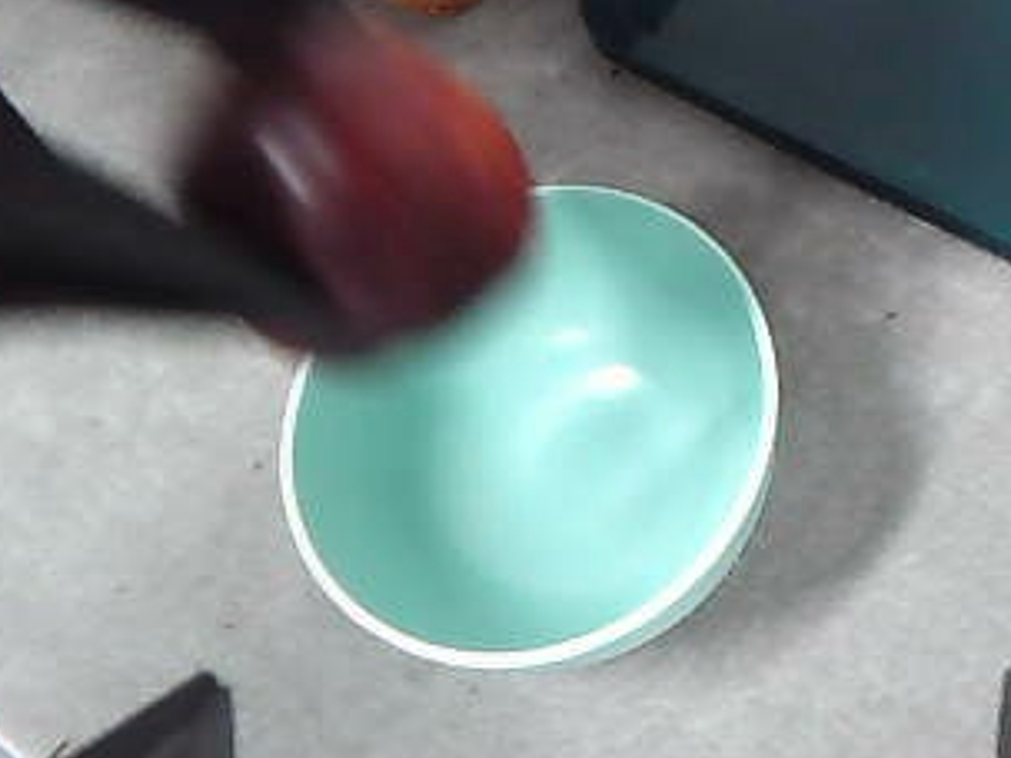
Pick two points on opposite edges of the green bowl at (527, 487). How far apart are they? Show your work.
Real size ≈ 12.0 cm
Opposite edges: (340, 607), (753, 298)
Size in pixels = √((753 − 340)² + (607 − 298)²) = 516 px
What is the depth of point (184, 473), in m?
0.429
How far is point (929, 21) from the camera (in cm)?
42.1
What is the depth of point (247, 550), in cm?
41.3
